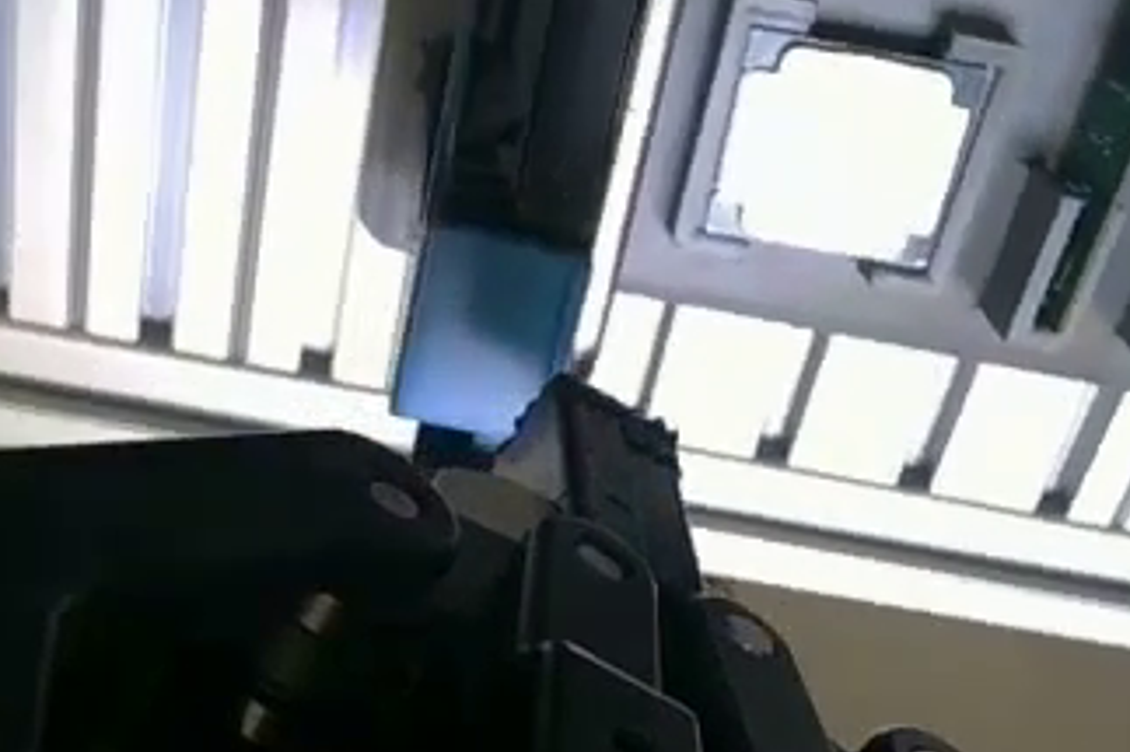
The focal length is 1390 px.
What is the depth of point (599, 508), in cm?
13.9
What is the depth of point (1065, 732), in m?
1.38
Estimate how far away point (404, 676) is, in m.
0.11
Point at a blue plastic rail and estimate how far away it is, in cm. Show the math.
Location: (484, 334)
Endpoints: (466, 430), (510, 232)
Size in the image = √((510 - 466)² + (430 - 232)²) = 203 px
True size ≈ 2.6 cm
Distance = focal length · true size / size in the image = 1390 · 2.6 / 203 = 17.8 cm
